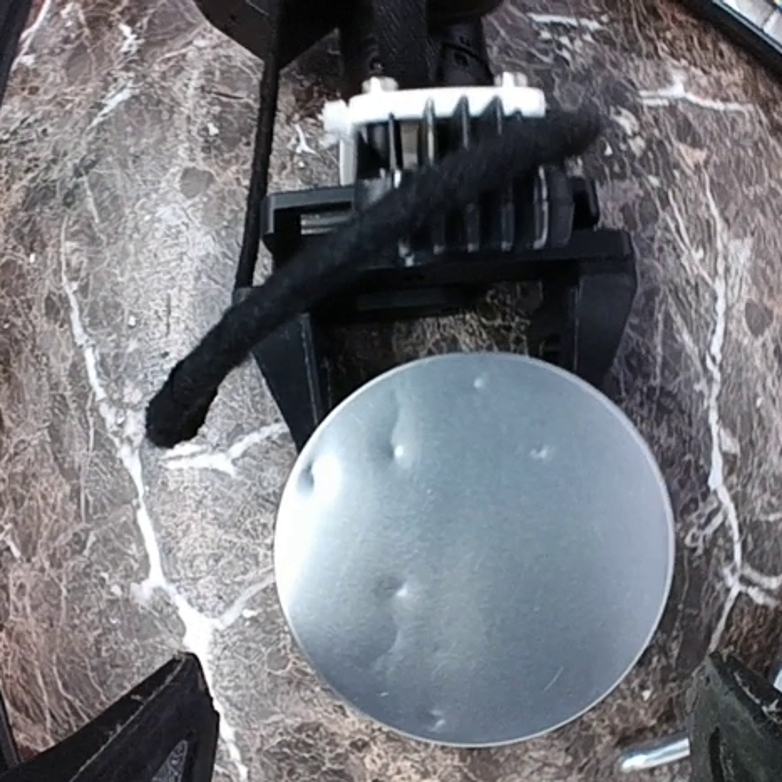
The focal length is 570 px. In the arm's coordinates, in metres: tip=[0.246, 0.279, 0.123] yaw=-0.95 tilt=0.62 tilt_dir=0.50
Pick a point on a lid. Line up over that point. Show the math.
Lid: pixel (474, 545)
Going straight down, the gripper lands at: (445, 669)
Gap right in the picture ~ 0.006 m
Gap up in the picture ~ 0.026 m
Picture right, in the arm's axes = (cos(yaw), sin(yaw)) = (cos(-0.95), sin(-0.95)) = (0.582, -0.813)
Picture up, in the arm's axes = (-sin(yaw), cos(yaw)) = (0.813, 0.582)
Move = gap right * picture right + gap up * picture up = 0.006 * (0.582, -0.813) + 0.026 * (0.813, 0.582) = (0.025, 0.010) m
Target = tip + move = (0.246, 0.279) + (0.025, 0.010) = (0.271, 0.289) m
Distance to move = sqrt(0.025**2 + 0.010**2) = 0.027 m
Lined up to begin with (within 0.02 m)? 0.027 >= 0.02, so no
